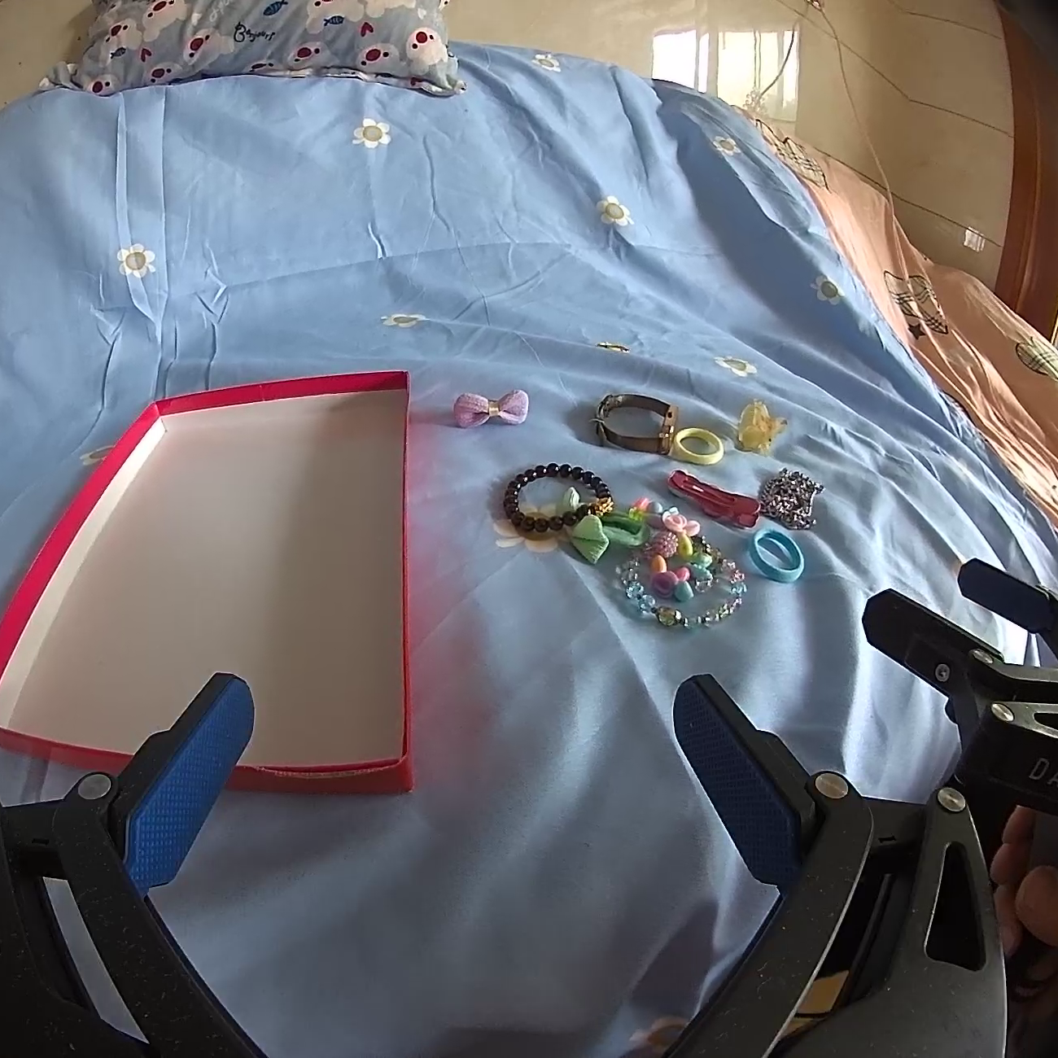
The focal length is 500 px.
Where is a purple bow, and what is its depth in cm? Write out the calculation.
Location: (476, 409)
Opposite edges: (454, 412), (528, 405)
Size in pixels = sqrt((528 - 454)**2 + (412 - 405)**2) = 74 px
Physical size ~ 4.9 cm
Distance from the camera = focal length * physical size / size in pixels = 500 * 4.9 / 74 = 33.1 cm
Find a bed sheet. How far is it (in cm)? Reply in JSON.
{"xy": [87, 259], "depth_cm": 38.2}
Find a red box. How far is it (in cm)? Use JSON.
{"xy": [236, 538], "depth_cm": 25.8}
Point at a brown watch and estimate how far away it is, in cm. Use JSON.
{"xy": [661, 442], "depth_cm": 30.8}
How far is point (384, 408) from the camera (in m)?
0.356
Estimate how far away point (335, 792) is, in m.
0.150
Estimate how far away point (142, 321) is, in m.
0.435
